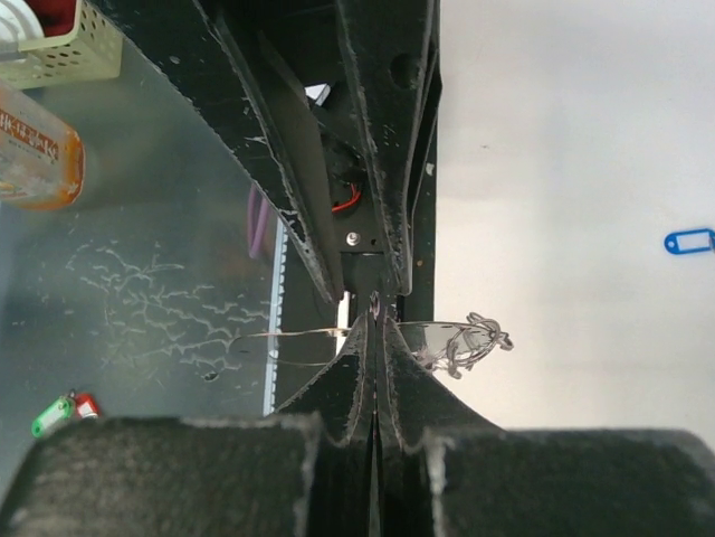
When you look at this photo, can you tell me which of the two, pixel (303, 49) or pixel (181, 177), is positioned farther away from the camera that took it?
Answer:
pixel (181, 177)
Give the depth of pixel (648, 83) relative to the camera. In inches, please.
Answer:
Roughly 19.0in.
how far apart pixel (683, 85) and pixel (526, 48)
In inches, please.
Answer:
About 6.4in, straight-line.
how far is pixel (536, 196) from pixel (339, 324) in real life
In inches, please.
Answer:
It's about 9.3in.
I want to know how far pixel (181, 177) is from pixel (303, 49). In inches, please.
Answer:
Somewhere around 17.1in.
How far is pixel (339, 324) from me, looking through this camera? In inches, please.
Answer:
18.9in, roughly.
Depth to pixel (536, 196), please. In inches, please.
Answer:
Depth: 18.8in.
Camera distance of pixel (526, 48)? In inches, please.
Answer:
I'd estimate 20.1in.
